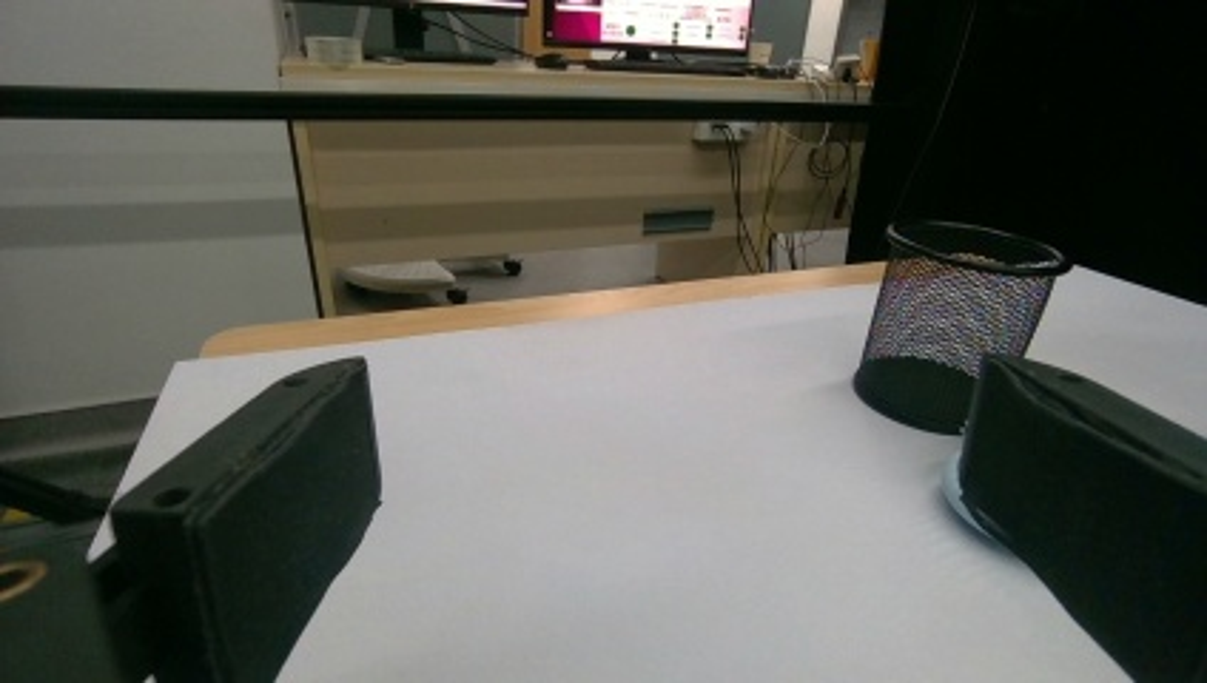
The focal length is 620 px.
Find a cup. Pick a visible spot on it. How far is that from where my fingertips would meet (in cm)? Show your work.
Where the fingertips would meet: at (657, 382), depth ≈ 11.4 cm
Cup: at (969, 274), depth ≈ 30.2 cm
Ahead = object depth - fingertip depth = 30.2 - 11.4 = 18.8 cm
Right of the fingertips ≈ 16.9 cm
Down from the fingertips ≈ -4.0 cm
Distance = √(ahead² + right² + down²) = √(18.8² + 16.9² + (-4.0)²) = 25.6 cm
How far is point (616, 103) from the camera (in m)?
1.14
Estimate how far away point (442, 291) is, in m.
2.01
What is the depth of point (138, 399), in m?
1.32
